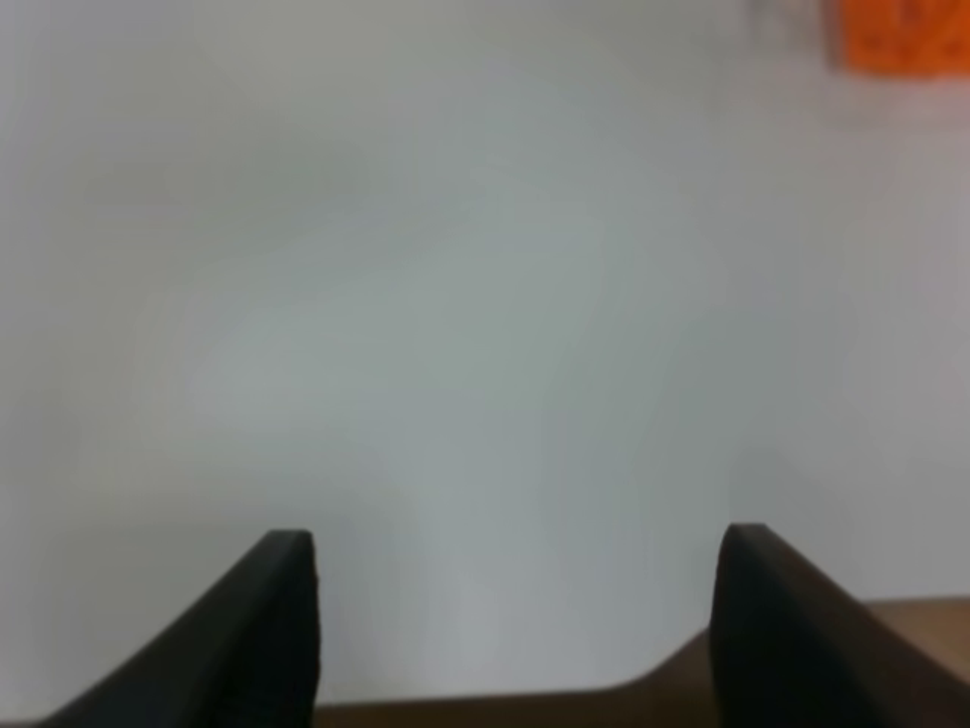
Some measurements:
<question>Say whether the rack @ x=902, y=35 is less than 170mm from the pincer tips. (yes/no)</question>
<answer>no</answer>
